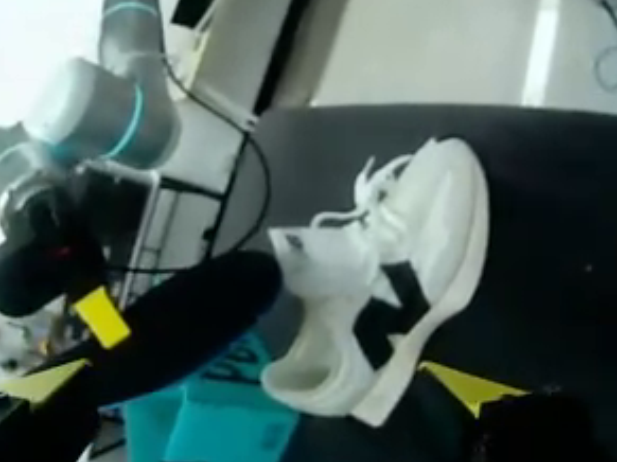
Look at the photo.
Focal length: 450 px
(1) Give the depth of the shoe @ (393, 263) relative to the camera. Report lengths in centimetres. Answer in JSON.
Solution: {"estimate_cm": 36.7}
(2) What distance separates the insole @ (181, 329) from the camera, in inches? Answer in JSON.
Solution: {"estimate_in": 11.2}
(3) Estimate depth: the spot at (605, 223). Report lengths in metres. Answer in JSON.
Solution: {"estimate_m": 0.269}
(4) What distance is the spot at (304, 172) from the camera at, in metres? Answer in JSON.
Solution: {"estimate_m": 0.735}
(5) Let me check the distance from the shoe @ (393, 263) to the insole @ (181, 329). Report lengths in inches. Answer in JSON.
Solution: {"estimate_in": 7.0}
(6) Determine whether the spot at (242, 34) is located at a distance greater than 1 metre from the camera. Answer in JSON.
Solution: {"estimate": true}
